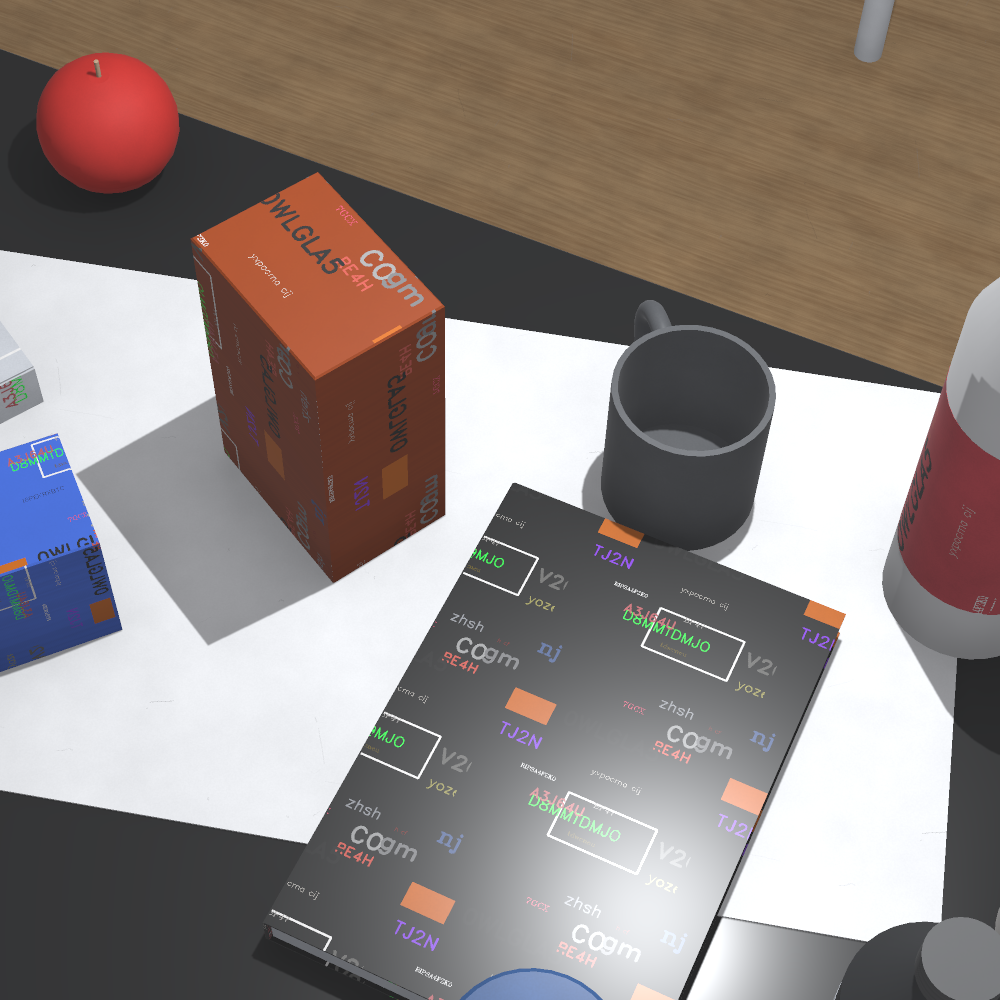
To pick up the mug at pixel x=690, y=412, how wide is it across? In centimeters, please.
=> 7.3 cm
Which would the camera see as farther away: the mug at pixel x=690, y=412 or the box at pixel x=326, y=373?
=> The mug
I want to know how far the box at pixel x=326, y=373 is from the book at pixel x=560, y=767. In centimeters, please.
=> 20.1 cm
Estimate how far from the lens the book at pixel x=560, y=767 is. In centimeters, please.
=> 88.1 cm
